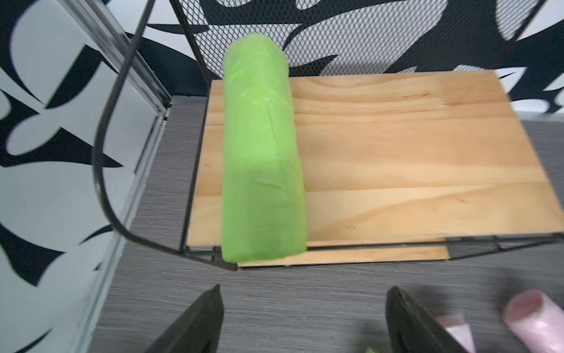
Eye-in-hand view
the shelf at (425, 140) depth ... 18 centimeters
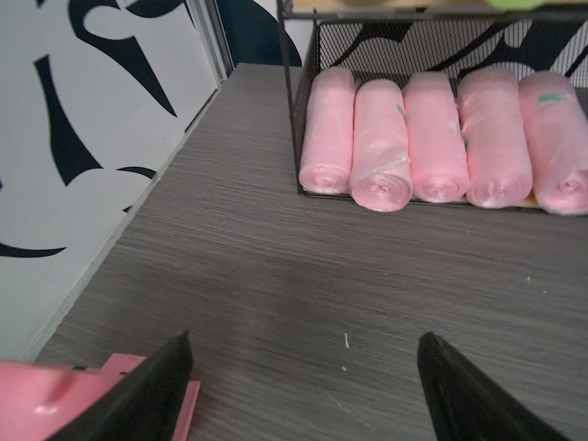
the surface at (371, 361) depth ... 18 centimeters
